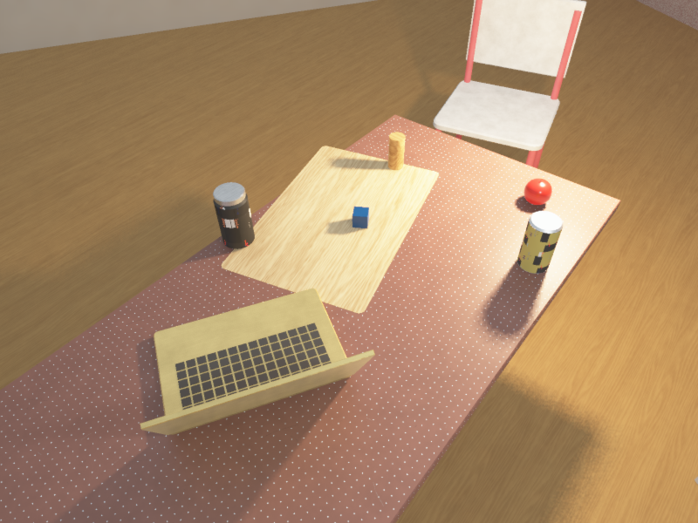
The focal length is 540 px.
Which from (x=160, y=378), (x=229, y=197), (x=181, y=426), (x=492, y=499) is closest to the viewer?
(x=181, y=426)

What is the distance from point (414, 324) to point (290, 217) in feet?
1.371

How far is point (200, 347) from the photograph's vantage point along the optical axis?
3.237ft

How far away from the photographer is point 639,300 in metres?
2.075

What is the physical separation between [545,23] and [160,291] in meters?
1.827

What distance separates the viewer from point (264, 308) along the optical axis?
1051 mm

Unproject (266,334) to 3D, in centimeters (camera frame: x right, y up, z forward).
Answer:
(-15.5, -13.7, 100.6)

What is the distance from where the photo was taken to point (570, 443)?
5.467 ft

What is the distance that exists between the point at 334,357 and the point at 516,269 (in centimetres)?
44.5

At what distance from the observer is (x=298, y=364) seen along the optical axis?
957 mm

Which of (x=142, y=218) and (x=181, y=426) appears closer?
(x=181, y=426)

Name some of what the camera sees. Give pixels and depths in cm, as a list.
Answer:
- block (360, 217): 121.1 cm
- jar (234, 215): 111.6 cm
- laptop (247, 360): 96.4 cm
- cylinder (396, 151): 135.2 cm

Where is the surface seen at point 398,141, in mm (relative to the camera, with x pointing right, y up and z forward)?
(123, 299, 1333)

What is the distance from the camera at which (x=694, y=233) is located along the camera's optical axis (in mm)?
2344

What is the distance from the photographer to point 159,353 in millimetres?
978

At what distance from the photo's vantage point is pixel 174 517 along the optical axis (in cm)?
78.5

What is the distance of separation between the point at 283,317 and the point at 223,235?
0.258m

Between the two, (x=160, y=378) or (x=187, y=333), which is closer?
(x=160, y=378)
